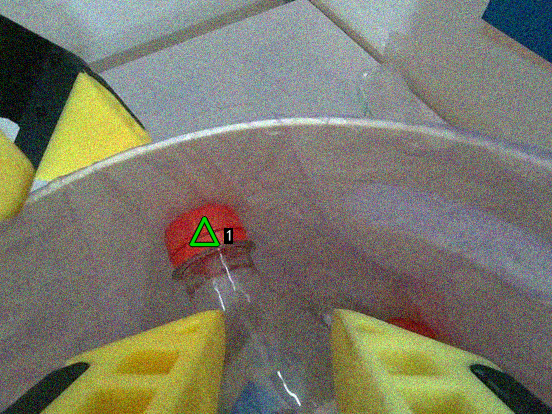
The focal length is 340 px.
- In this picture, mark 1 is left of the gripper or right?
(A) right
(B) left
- B
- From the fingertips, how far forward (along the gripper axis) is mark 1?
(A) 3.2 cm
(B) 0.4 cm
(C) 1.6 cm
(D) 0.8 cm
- A
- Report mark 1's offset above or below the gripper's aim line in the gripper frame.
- 1.2 cm up.
